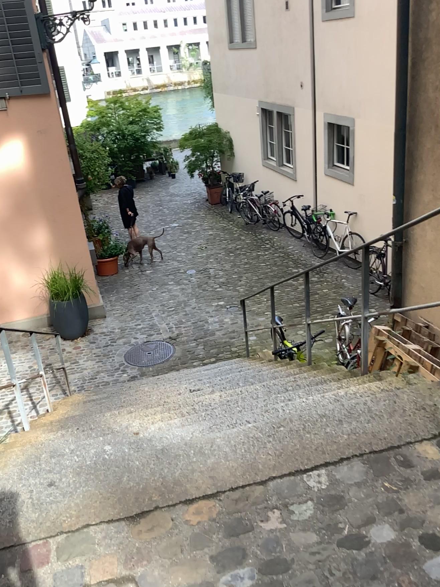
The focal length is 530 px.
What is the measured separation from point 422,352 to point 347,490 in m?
2.93

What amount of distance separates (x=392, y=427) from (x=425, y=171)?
311 centimetres

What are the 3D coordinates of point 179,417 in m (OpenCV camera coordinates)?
(-0.23, 0.69, 3.00)

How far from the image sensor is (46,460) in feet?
7.58

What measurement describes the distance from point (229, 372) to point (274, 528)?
8.34 ft

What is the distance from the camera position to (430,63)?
4.22 metres

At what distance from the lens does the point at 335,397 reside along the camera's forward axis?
8.55ft

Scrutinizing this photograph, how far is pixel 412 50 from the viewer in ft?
14.4

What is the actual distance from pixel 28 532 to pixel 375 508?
1191 mm

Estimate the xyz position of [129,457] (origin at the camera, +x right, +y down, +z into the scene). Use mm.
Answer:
(-365, 660, 2169)

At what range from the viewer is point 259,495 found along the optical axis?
1.92m

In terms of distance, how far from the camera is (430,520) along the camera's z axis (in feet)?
5.75

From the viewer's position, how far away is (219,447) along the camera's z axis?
6.98 ft

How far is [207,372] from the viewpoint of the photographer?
451 centimetres

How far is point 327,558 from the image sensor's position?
5.47ft

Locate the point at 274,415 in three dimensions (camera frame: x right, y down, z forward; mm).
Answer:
(244, 539, 2385)

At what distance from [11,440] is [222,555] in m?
1.87

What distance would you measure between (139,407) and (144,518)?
187 cm
